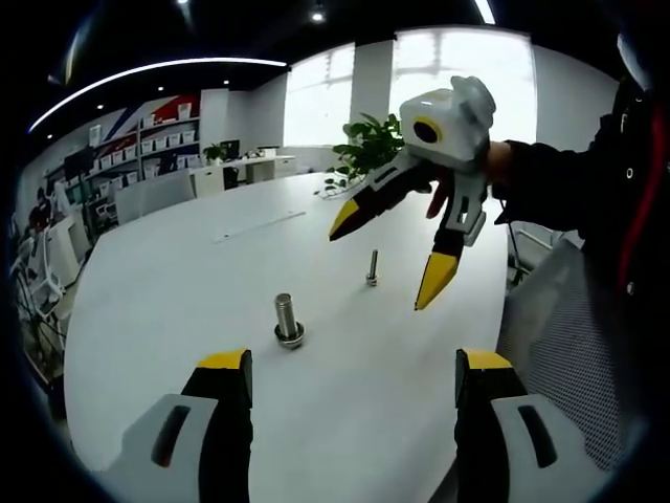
Prompt: Report the depth value at the spot at <218, 247>. Tell me briefly.
Response: Approximately 44.3 cm.

Prompt: Is the spot at <439, 302> further back in the scene than the spot at <291, 182>? (yes/no)
Response: No

Prompt: Is the spot at <306, 301> farther from the camera than the spot at <488, 92>, or is it the other way around? Tell me briefly.
Response: The spot at <306, 301> is deeper.

Prompt: Compare the depth of the spot at <375, 225> and the small bolt @ <372, 274>; which is closer to the camera? Tell me briefly.
Response: The small bolt @ <372, 274> is nearer the lens.

